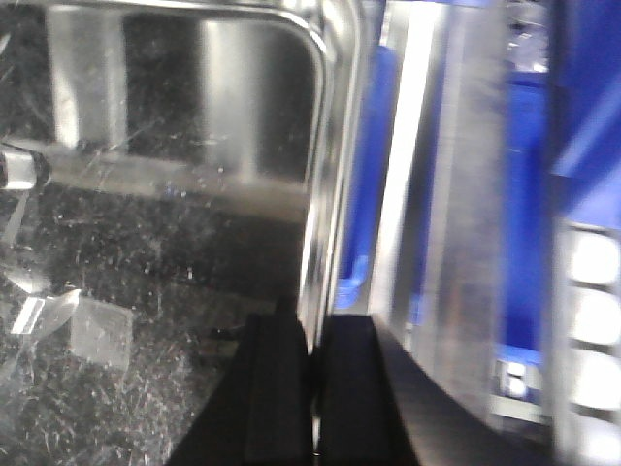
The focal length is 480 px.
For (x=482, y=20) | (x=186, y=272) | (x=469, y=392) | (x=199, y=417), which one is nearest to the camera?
(x=199, y=417)

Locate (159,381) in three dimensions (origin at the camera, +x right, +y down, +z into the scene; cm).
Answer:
(-4.9, 5.4, 15.7)

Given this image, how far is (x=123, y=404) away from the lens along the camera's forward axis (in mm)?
158

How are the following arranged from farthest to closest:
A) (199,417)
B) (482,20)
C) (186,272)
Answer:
(482,20) > (186,272) > (199,417)

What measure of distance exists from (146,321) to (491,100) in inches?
9.44

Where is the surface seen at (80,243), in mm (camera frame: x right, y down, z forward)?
(-75, 9, 159)

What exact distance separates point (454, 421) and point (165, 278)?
0.343 ft

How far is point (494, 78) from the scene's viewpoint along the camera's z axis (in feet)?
0.990

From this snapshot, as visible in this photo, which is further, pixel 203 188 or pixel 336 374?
pixel 203 188

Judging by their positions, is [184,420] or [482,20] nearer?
[184,420]

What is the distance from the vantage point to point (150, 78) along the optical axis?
156 millimetres

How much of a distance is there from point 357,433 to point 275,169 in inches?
3.67

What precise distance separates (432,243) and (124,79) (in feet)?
0.610

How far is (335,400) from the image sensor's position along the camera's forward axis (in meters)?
0.081

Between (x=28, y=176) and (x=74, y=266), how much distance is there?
41 mm

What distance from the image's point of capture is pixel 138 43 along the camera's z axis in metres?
0.164

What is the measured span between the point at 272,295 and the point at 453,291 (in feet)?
0.466

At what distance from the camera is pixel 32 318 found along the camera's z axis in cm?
16.9

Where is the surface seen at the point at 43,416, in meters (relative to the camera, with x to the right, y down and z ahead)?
(-0.093, 0.070, 0.169)

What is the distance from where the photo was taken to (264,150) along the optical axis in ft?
0.496

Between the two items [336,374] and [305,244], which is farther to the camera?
[305,244]

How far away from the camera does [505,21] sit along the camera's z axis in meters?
0.323

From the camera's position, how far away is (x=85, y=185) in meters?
0.164
